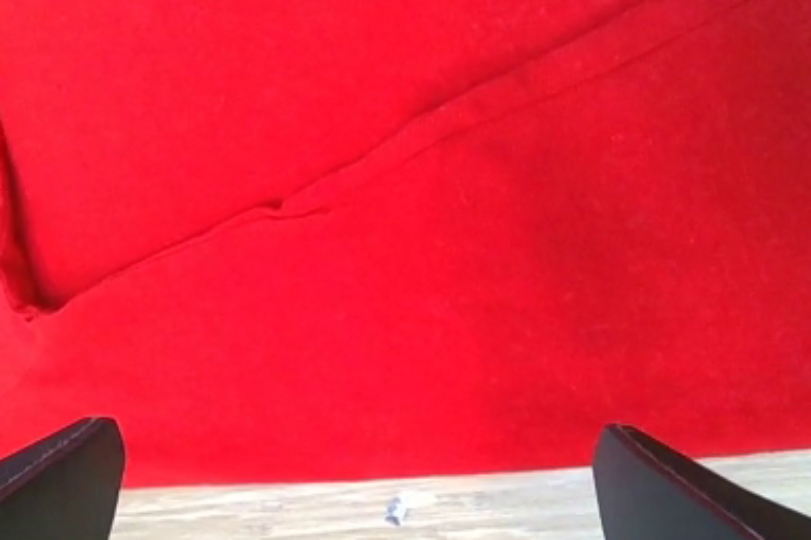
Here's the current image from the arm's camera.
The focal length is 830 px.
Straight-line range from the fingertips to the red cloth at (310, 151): 169 mm.
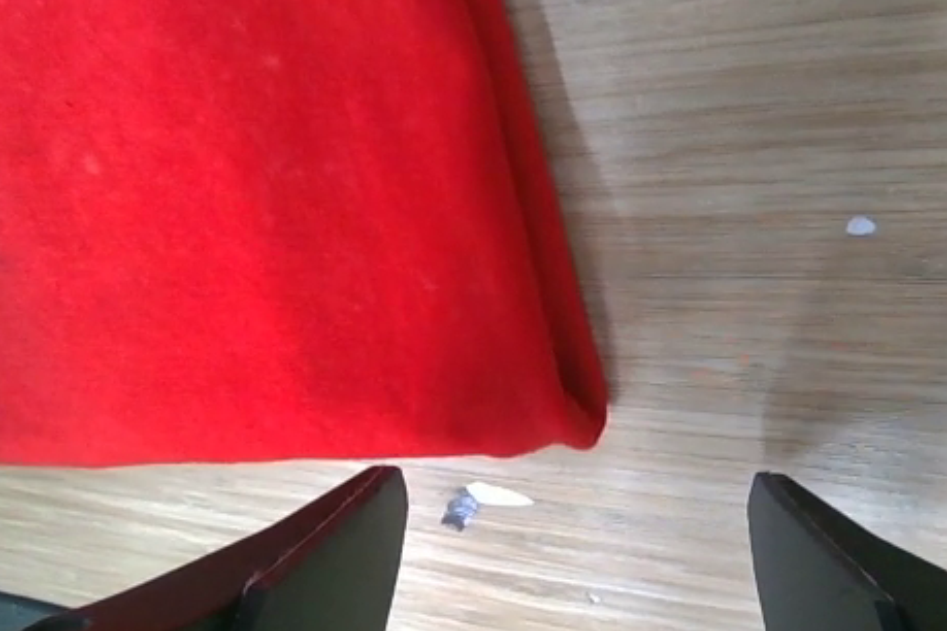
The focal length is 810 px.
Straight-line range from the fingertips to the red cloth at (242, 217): 82 mm.
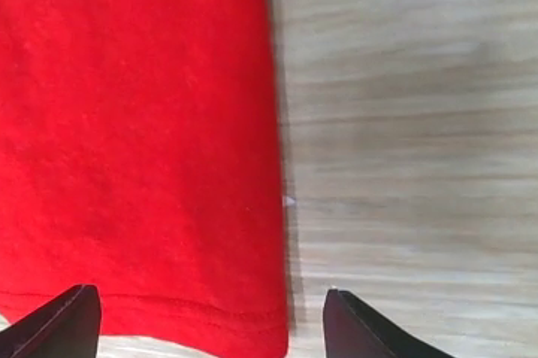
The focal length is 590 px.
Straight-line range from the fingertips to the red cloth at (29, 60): 106 mm.
